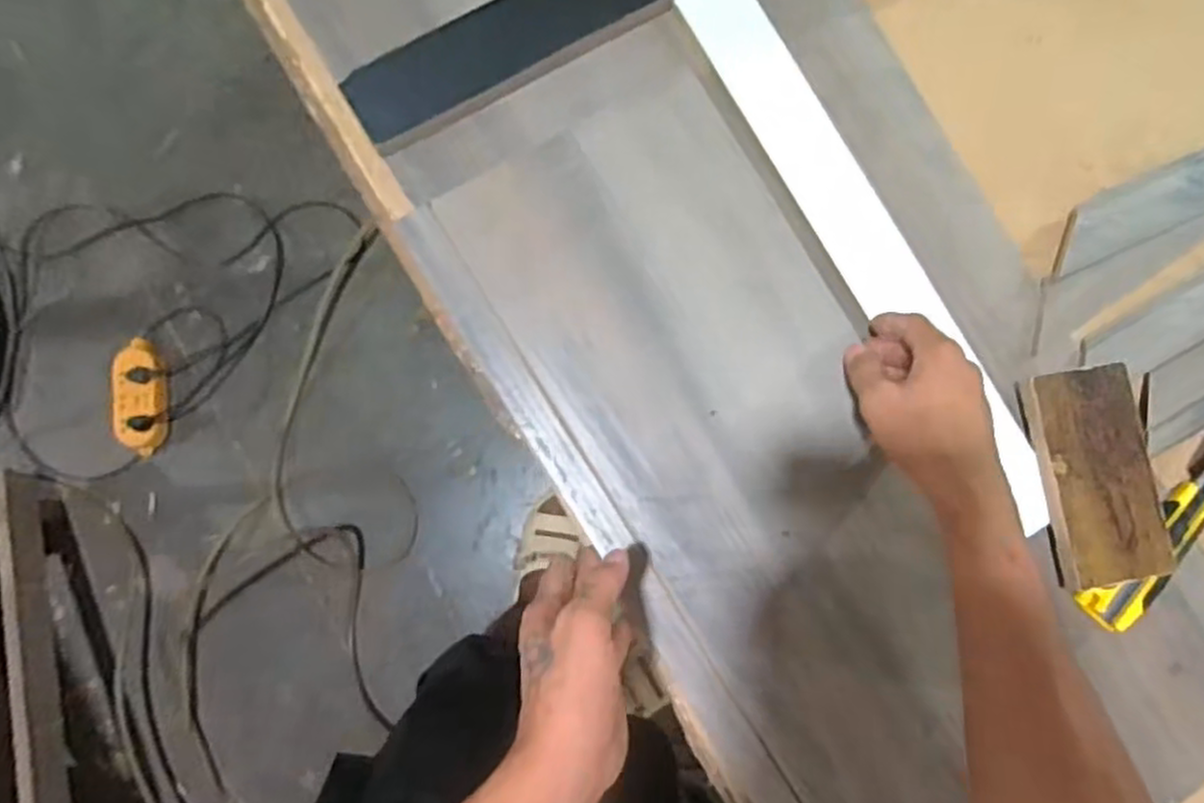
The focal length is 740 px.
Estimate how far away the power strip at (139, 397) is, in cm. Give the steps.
Edges: (139, 337), (141, 458)
True size ≈ 20.9 cm
Size in pixels = √((141 − 139)² + (458 − 337)²) = 121 px
Distance = focal length × true size ÷ size in pixels = 740 × 20.9 ÷ 121 = 127.8 cm
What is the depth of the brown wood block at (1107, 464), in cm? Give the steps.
Edges: (1074, 370), (1120, 584)
True size ≈ 15.5 cm
Size in pixels = √((1120 − 1074)² + (584 − 370)²) = 219 px
Distance = focal length × true size ÷ size in pixels = 740 × 15.5 ÷ 219 = 52.4 cm
